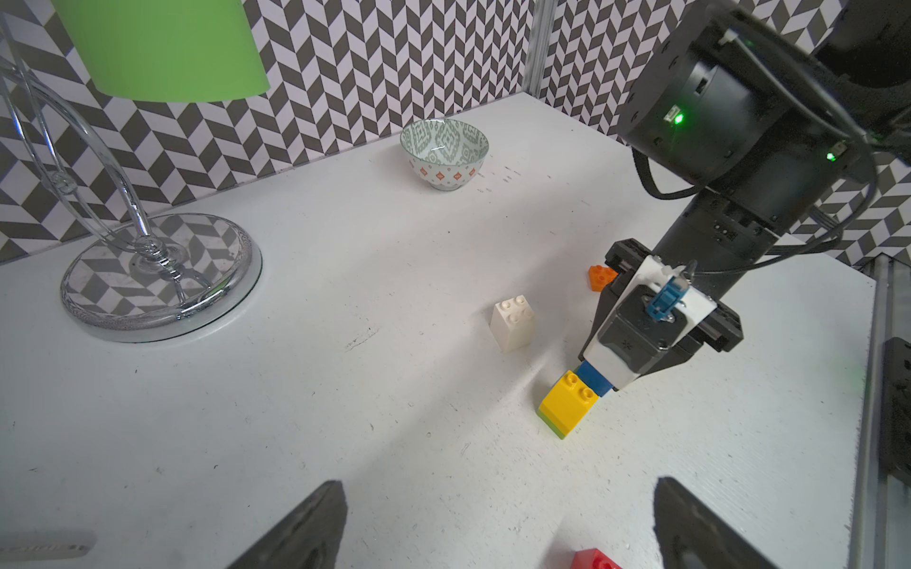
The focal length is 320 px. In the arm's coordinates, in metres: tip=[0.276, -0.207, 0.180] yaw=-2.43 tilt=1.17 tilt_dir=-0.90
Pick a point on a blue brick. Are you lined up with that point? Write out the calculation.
Blue brick: at (596, 386)
Where the gripper would land if lowered vertically: (455, 540)
Gap right in the picture: about 0.106 m
Gap up in the picture: about 0.094 m
Picture right, in the arm's axes = (cos(yaw), sin(yaw)) = (cos(-2.43), sin(-2.43)) = (-0.757, -0.653)
Picture up, in the arm's axes = (-sin(yaw), cos(yaw)) = (0.653, -0.757)
Move = gap right * picture right + gap up * picture up = 0.106 * (-0.757, -0.653) + 0.094 * (0.653, -0.757) = (-0.019, -0.140) m
Goal = tip + move = (0.276, -0.207) + (-0.019, -0.140) = (0.257, -0.347) m
Length of the move = sqrt((-0.019)^2 + (-0.140)^2) = 0.141 m
Lined up (within 0.02 m)? 0.141 >= 0.02, so no
